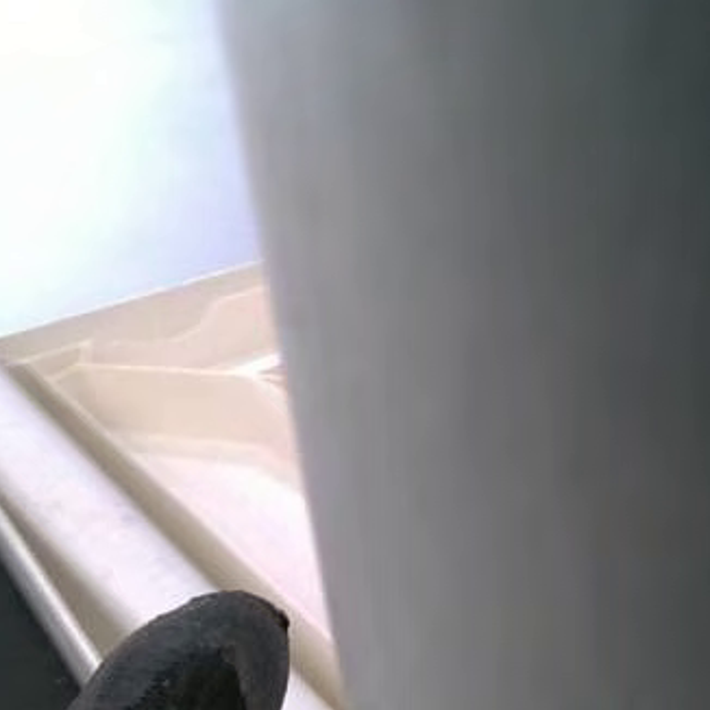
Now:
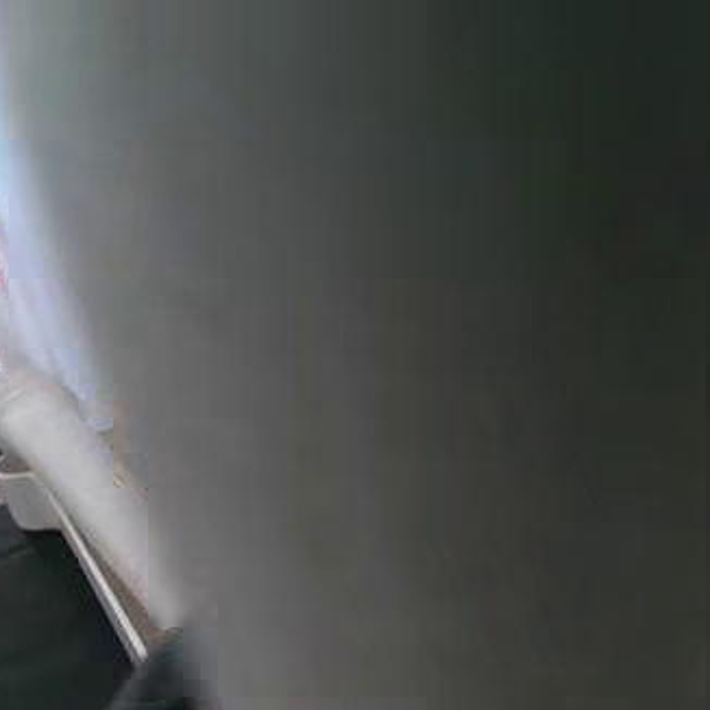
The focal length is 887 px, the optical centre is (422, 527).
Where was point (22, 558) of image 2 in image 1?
out of view
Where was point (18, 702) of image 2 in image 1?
out of view
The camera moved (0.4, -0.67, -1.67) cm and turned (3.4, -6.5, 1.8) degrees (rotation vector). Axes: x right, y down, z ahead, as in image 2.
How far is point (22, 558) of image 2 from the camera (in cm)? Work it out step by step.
Same point in image 1: out of view, so can't triangulate
Estimated depth ~ 49.7 cm
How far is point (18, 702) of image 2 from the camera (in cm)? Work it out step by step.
Same point in image 1: out of view, so can't triangulate
Estimated depth ~ 37.4 cm
